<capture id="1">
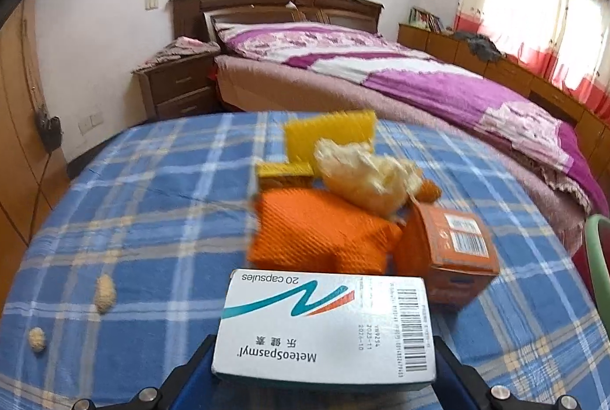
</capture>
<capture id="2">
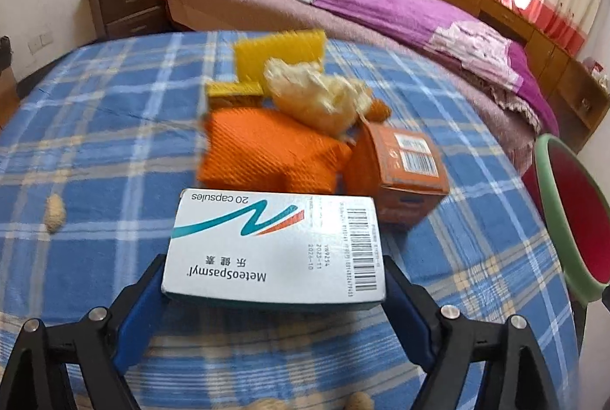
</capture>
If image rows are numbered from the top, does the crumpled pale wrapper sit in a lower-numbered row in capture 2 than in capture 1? yes
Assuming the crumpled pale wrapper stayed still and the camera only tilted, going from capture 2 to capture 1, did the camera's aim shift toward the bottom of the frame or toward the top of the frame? toward the top of the frame
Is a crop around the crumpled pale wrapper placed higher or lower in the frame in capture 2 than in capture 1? higher
